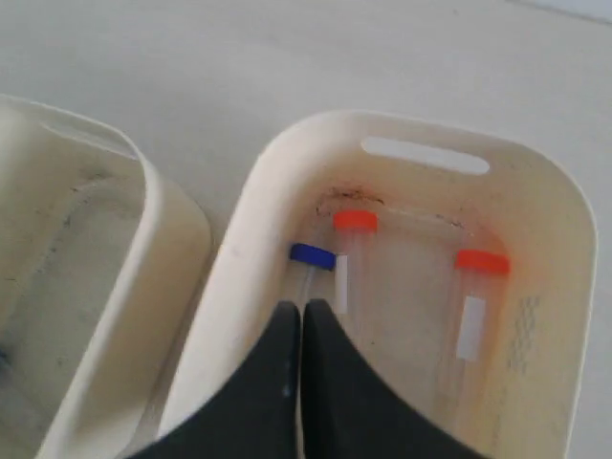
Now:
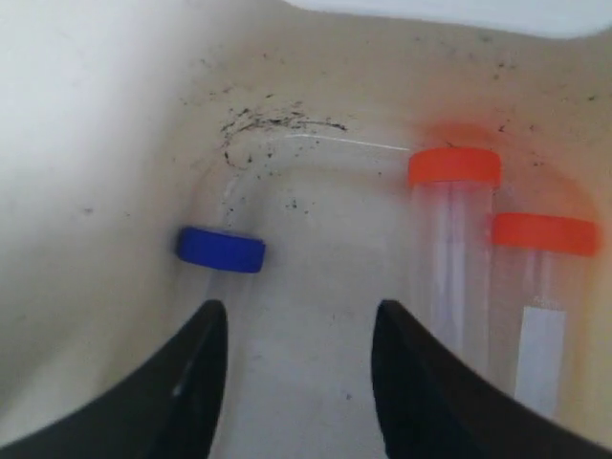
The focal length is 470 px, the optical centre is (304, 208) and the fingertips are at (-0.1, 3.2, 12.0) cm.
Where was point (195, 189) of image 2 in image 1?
[300, 225]
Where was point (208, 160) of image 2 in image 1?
[308, 210]
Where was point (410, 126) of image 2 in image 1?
[418, 204]
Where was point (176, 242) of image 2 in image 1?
[290, 251]
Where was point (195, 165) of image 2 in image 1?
[301, 213]
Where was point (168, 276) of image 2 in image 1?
[283, 269]
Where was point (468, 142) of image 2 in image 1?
[449, 214]
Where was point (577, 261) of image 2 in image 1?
[497, 277]
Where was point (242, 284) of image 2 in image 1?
[322, 275]
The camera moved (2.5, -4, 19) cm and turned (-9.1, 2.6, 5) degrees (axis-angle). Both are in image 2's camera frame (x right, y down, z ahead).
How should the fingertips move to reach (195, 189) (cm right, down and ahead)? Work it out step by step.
In image 1: (300, 225)
Lens distortion: small
Corrected for the turn = (300, 225) rotated by (9.1, -2.6, -5) degrees = (277, 151)
Shift in x = 277 - 195 = 82 px
Pixels from centre = 277 - 304 = -27 px
Depth = (focal length * move right - pixels from centre * move ahead) / shift = (470 * 2.5 - (-27) * 19) / 82 = (1175 - (-513)) / 82 = 1688 / 82 = 20.6 cm
Right of the camera = (x - centre x) * depth / focal length = (195 - 304) * 20.6 / 470 = -4.8 cm
Down from the camera = (y - centre y) * depth / focal length = (189 - 208) * 20.6 / 470 = -0.8 cm
Offset = (right, down, depth) - fingertips = (-4.8, -0.8, 20.6) - (-0.1, 3.2, 12.0) = (-4.7, -4.0, 8.6) cm
Would the fingertips close on that exact spot? no
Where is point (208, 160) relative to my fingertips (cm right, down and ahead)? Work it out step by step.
In image 1: (308, 210)
Lens distortion: small
Corrected for the turn = (308, 210) rotated by (9.1, -2.6, -5) degrees = (283, 135)
Shift in x = 283 - 208 = 75 px
Pixels from centre = 283 - 304 = -21 px
Depth = (focal length * move right - pixels from centre * move ahead) / shift = (470 * 2.5 - (-21) * 19) / 75 = (1175 - (-399)) / 75 = 1574 / 75 = 21.0 cm
Right of the camera = (x - centre x) * depth / focal length = (208 - 304) * 21.0 / 470 = -4.3 cm
Down from the camera = (y - centre y) * depth / focal length = (160 - 208) * 21.0 / 470 = -2.1 cm
Offset = (right, down, depth) - fingertips = (-4.3, -2.1, 21.0) - (-0.1, 3.2, 12.0) = (-4.2, -5.3, 9.0) cm
Would the fingertips close on that exact spot? no
